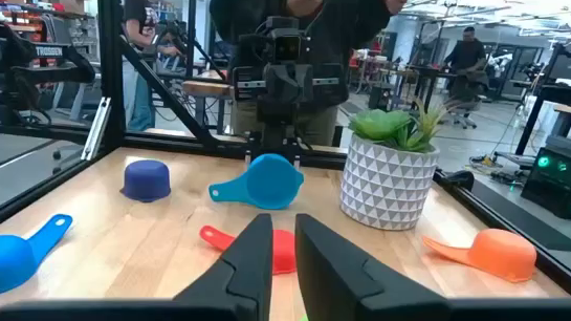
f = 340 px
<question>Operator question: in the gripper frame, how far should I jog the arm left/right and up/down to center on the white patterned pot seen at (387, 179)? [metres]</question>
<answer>0.176 right, 0.122 down</answer>
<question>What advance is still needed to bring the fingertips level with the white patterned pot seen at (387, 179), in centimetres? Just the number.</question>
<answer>35.9</answer>
